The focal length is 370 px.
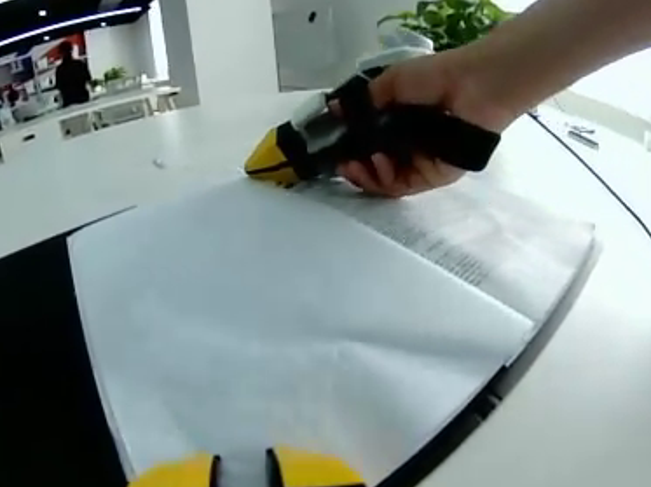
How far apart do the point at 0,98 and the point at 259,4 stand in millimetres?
3530

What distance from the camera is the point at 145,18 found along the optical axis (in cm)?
517.9

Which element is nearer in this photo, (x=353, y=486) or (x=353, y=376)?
(x=353, y=486)

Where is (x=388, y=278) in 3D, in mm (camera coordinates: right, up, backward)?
(35, -18, -201)

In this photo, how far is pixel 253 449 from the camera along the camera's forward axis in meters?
0.115

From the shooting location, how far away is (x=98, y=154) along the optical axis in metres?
0.554

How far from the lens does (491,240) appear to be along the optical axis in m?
0.242

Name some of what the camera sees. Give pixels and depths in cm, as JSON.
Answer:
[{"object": "green plant", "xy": [447, 9], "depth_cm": 71.6}]

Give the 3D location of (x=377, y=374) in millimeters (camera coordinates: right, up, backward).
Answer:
(23, -53, -145)

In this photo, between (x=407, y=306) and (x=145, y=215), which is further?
(x=145, y=215)

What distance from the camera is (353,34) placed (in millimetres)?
2833

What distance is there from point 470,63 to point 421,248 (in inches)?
5.02

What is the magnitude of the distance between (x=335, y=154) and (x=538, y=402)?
0.221 metres

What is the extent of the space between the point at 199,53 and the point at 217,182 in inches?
103.50

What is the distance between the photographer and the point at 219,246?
0.237m

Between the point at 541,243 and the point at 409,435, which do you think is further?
the point at 541,243

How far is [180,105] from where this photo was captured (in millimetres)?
2798

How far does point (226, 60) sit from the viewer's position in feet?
8.486
